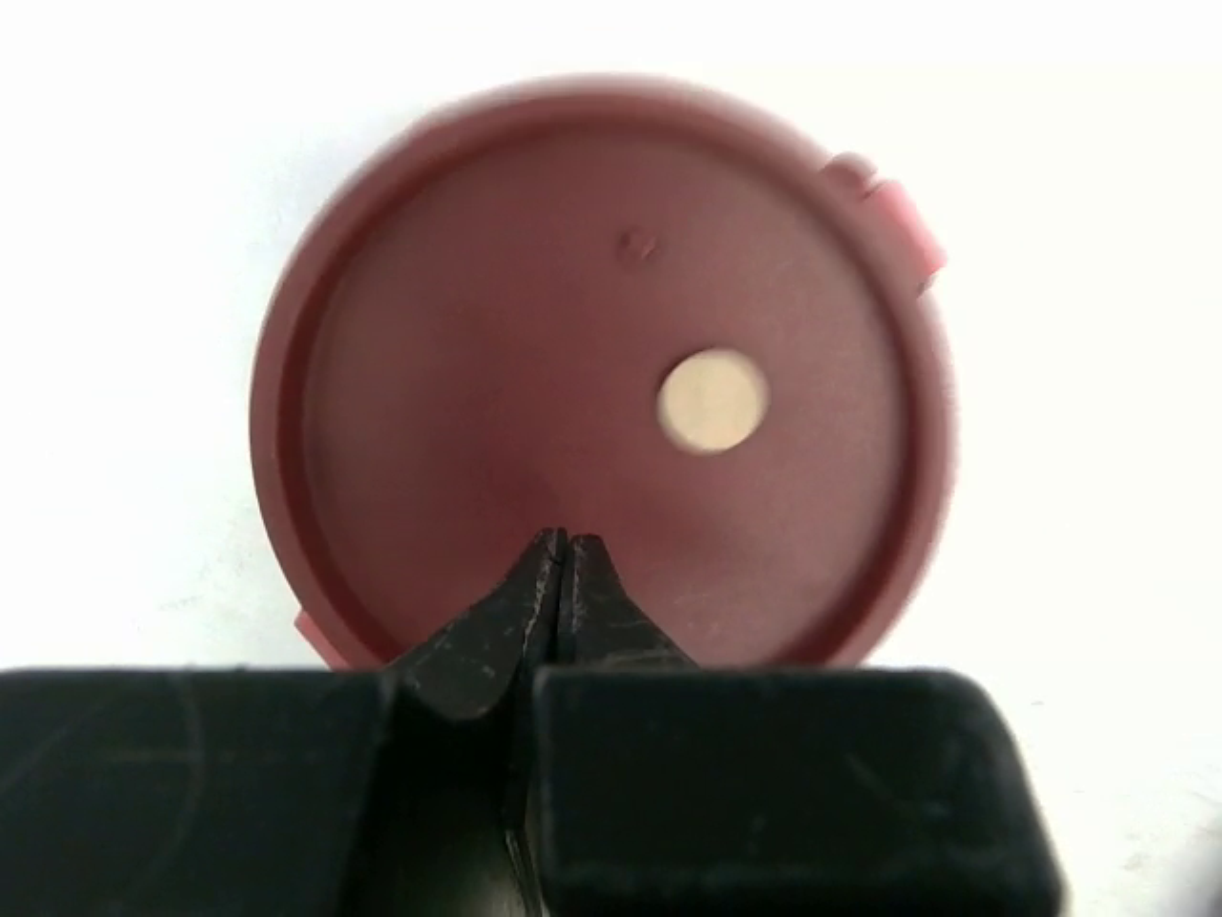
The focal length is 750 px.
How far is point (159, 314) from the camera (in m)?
0.221
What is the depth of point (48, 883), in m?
0.029
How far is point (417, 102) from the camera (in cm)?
20.5
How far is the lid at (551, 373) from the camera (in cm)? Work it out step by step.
Real size ≈ 13.9 cm
Endpoints: (254, 373), (944, 373)
Apparent size = 944 - 254 = 690 px
Distance = focal length · real size / apparent size = 750 · 13.9 / 690 = 15.1 cm
